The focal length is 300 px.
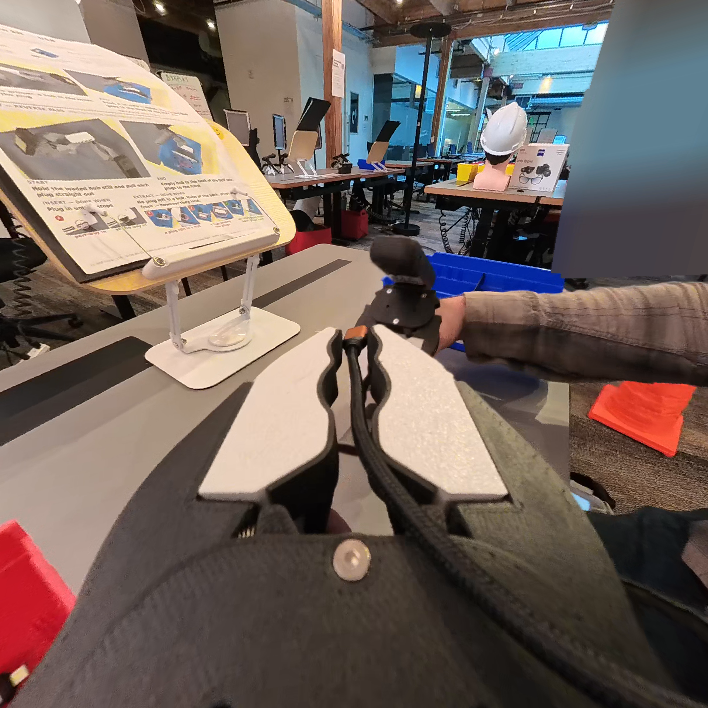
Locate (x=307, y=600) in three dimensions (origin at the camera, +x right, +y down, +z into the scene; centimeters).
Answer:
(-0.7, 3.7, 4.5)

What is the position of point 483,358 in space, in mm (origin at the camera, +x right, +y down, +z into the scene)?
(173, 6, 397)

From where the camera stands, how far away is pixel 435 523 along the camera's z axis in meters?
0.06

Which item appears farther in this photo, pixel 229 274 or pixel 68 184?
pixel 229 274

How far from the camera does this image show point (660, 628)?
0.832ft

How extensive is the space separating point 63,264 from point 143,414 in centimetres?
19.2

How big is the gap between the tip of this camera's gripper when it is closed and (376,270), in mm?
738

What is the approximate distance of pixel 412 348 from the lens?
0.11 m

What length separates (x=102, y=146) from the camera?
361 mm

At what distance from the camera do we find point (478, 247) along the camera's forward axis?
1863 mm

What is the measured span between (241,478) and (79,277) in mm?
363

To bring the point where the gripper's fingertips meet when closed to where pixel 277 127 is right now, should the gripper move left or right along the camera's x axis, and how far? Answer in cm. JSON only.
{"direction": "left", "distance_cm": 84.2}

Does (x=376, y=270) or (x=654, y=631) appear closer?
(x=654, y=631)

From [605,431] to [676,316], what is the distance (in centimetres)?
129.5

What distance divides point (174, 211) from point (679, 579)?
680 mm

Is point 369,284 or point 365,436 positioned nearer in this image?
point 365,436

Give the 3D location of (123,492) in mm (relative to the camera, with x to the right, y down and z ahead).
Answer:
(-235, 141, 302)

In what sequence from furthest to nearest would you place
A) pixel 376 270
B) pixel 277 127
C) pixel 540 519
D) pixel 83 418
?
pixel 277 127, pixel 376 270, pixel 83 418, pixel 540 519

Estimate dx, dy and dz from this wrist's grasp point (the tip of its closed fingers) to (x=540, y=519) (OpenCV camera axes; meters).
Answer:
(0.036, 0.043, -0.084)

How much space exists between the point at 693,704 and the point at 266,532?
0.07 m

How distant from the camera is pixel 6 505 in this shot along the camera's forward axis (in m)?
0.29

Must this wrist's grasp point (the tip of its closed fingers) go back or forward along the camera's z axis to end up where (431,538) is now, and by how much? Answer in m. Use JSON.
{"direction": "back", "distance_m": 0.090}

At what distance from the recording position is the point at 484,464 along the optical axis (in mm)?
68

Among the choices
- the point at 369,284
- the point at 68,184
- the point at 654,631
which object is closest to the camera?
the point at 654,631

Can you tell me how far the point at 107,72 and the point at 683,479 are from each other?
1929mm

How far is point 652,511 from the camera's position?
0.35 m

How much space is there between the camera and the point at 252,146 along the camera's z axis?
3.00 meters
